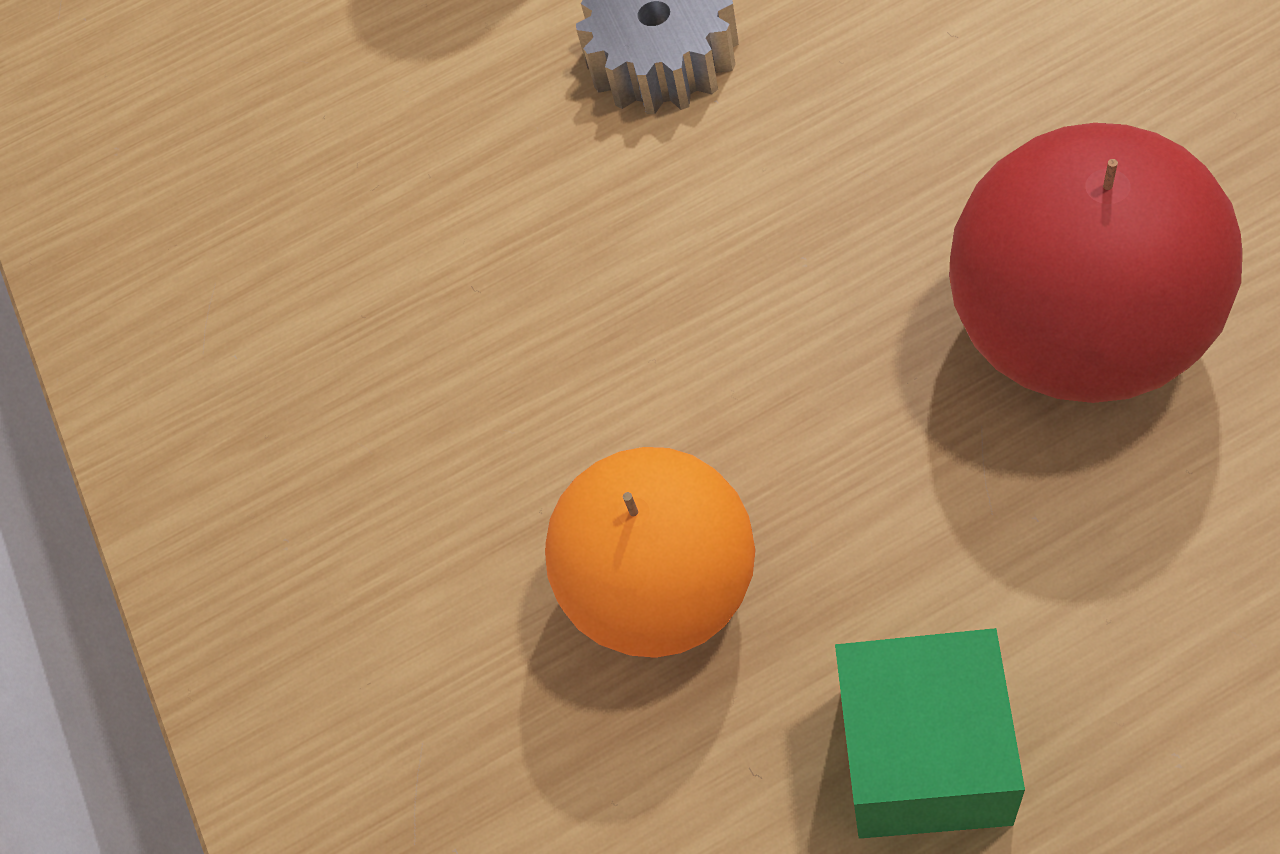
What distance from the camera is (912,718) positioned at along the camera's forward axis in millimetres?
354

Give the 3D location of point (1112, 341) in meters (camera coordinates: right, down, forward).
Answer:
(0.128, -0.023, 0.379)

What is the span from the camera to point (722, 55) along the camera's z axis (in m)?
0.51

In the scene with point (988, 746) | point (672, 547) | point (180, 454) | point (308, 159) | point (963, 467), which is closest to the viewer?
point (988, 746)

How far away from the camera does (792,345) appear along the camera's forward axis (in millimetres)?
458

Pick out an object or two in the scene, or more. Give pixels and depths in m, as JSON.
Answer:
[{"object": "cube", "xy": [929, 734], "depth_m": 0.352}]

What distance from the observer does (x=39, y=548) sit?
571 millimetres

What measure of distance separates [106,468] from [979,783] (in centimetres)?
30.7

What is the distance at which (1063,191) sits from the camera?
381 mm

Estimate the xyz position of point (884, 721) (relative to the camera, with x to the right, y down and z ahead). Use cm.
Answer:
(6.2, 7.4, 35.5)

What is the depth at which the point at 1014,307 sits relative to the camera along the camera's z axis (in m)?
0.39

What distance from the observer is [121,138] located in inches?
21.70

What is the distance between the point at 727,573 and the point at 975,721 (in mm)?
75

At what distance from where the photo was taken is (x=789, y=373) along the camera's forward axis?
45.4cm

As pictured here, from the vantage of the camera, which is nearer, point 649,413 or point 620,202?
point 649,413

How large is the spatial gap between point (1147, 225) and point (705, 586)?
152 millimetres

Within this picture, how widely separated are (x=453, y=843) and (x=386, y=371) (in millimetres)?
162

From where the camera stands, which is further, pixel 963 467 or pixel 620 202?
pixel 620 202
